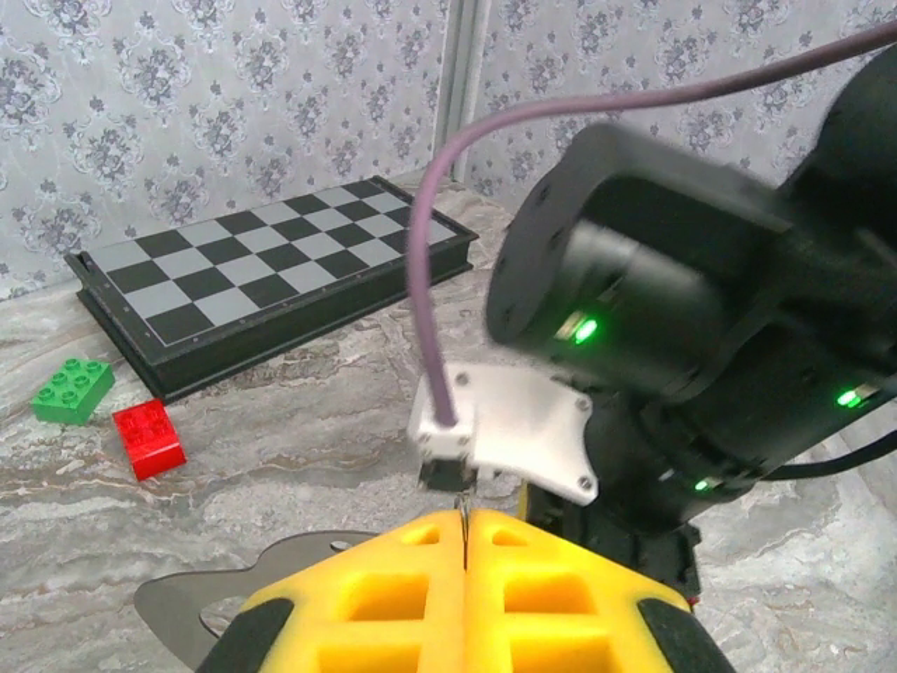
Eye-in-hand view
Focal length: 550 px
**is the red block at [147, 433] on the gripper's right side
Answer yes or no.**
no

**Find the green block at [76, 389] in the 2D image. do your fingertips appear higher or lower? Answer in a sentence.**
In the 2D image, the fingertips appear lower than the green block at [76, 389].

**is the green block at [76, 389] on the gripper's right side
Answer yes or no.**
no

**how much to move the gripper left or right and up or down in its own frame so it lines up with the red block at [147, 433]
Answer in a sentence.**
Aligning the claw with the red block at [147, 433] in the tool frame takes 8.5 inches left and 6.0 inches down.

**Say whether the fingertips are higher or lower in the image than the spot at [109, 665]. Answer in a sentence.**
In the image, the fingertips appear higher than the spot at [109, 665].

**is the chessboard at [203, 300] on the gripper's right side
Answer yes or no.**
no

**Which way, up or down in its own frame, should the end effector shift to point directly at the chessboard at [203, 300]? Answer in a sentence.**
In the gripper frame, the vertical direction toward the chessboard at [203, 300] is down.

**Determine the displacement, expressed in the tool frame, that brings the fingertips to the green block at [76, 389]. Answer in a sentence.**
Go 11.1 inches left, 5.3 inches down and 10.7 inches forward.

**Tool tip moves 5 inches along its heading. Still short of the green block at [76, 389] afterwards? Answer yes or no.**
yes

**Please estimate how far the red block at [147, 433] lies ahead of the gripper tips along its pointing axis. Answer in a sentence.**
The red block at [147, 433] is 9.5 inches ahead.

